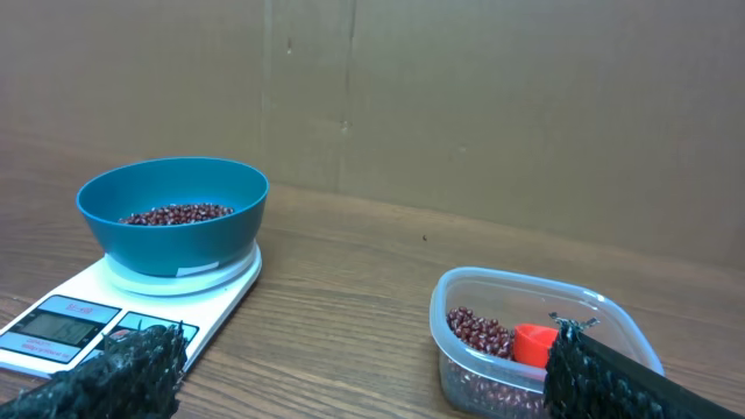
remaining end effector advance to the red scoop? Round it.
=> 16 cm
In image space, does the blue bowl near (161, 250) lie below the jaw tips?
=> no
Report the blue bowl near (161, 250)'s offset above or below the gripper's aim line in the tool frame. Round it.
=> 9 cm down
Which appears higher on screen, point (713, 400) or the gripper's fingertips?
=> the gripper's fingertips
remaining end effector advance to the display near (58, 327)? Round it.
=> 16 cm
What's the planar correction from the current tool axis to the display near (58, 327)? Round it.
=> 25 cm left, then 14 cm down
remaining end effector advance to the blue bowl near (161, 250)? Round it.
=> 19 cm
